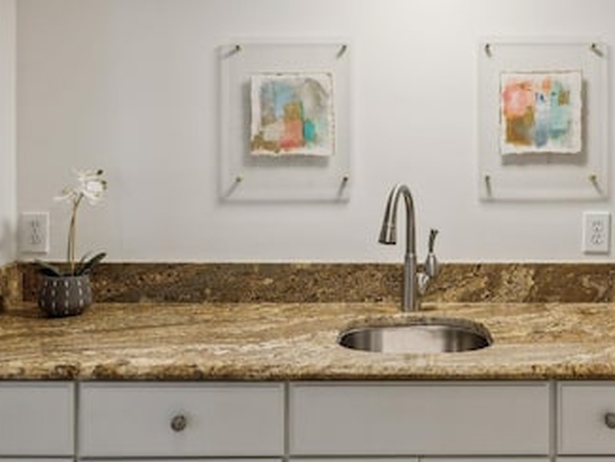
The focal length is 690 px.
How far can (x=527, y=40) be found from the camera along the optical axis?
202 centimetres

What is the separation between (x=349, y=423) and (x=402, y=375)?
0.16 m

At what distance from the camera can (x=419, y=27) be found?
207 cm

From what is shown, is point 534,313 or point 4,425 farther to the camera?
point 534,313

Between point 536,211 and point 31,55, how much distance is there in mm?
1632

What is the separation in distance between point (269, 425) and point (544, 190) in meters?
1.09

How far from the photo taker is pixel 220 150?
218 centimetres

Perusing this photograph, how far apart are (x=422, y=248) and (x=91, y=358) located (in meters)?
0.99

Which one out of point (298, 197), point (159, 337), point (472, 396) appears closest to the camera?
point (472, 396)

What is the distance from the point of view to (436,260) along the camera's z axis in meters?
2.03

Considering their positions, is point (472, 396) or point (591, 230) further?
point (591, 230)

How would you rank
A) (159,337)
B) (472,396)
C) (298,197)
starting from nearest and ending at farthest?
(472,396) < (159,337) < (298,197)

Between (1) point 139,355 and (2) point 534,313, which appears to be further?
(2) point 534,313

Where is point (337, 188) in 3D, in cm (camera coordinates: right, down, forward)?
(10, -13, 215)

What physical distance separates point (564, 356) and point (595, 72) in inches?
37.3

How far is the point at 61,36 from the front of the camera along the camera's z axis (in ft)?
7.26

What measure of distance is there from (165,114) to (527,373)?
4.38 ft

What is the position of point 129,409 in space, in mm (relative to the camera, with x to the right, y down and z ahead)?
(-383, 389, 1627)

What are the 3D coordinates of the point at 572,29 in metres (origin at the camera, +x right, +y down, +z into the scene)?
(0.81, -0.62, 2.01)

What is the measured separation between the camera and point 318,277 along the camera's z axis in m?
2.16

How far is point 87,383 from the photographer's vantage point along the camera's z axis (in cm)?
164

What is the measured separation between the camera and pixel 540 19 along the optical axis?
2019 millimetres

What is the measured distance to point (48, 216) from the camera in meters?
2.27
